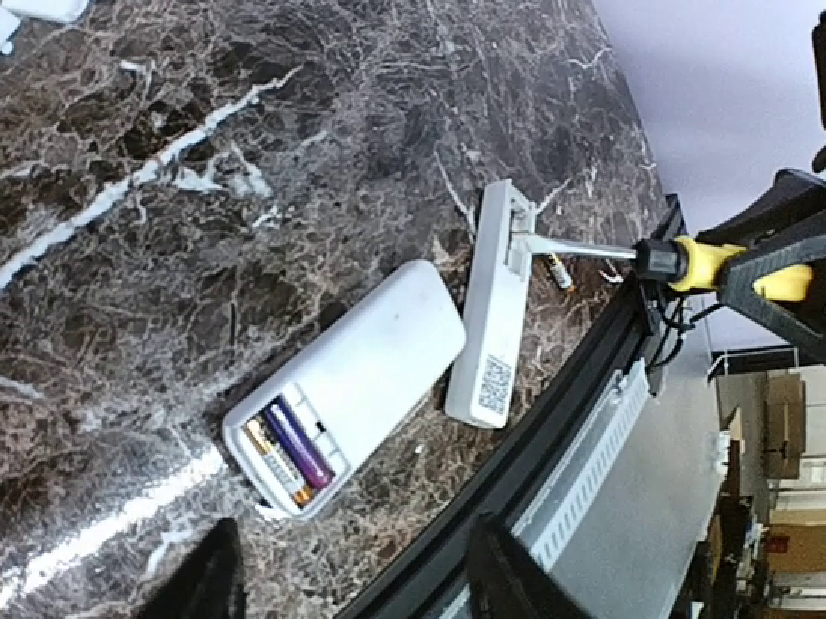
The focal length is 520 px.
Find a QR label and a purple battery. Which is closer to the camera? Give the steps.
QR label: at (498, 377), depth ~ 26.8 cm
Purple battery: at (279, 414), depth ~ 18.8 cm
Depths: 18.8 < 26.8
Closer: purple battery
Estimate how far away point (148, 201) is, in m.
0.185
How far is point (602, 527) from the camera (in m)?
0.371
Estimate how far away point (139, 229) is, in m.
0.181
